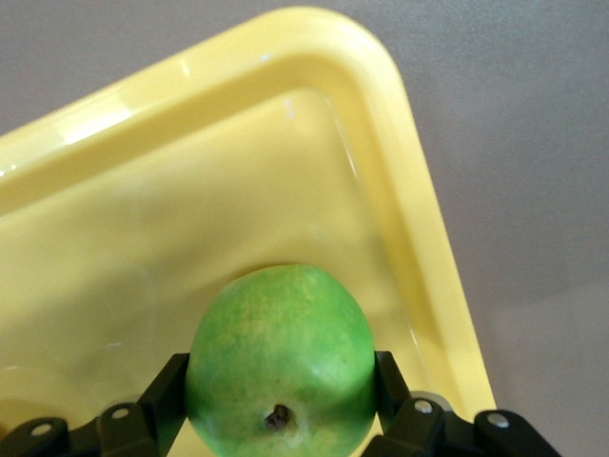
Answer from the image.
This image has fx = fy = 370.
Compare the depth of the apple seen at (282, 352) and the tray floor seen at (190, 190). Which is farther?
The tray floor is further.
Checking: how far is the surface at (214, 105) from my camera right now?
Close to 14.0 cm.
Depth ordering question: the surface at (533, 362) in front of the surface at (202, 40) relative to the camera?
no
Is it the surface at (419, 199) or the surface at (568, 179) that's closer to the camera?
The surface at (419, 199), it seems.
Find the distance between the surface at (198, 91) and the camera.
It's about 12.8 cm away.
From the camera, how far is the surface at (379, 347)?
It's about 19.0 cm away.
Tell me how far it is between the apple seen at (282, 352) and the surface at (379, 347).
Close to 8.2 cm.
